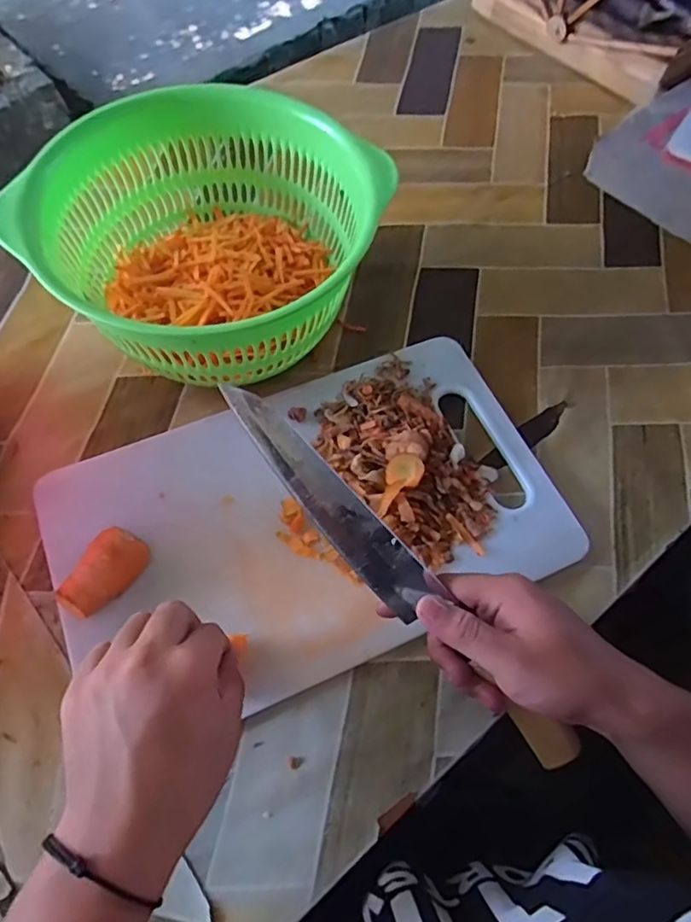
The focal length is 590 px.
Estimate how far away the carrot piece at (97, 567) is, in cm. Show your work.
Edges: (133, 535), (73, 614)
Actual size across the line of sight ≈ 6.2 cm
Size in pixels = √((133 − 73)² + (614 − 535)²) = 99 px
Depth = focal length × actual size / size in pixels = 590 × 6.2 / 99 = 36.9 cm
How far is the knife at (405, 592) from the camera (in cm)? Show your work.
Edges: (219, 389), (572, 761)
Actual size across the line of sight ≈ 28.8 cm
Size in pixels = √((572 − 219)² + (761 − 389)²) = 513 px
Depth = focal length × actual size / size in pixels = 590 × 28.8 / 513 = 33.1 cm
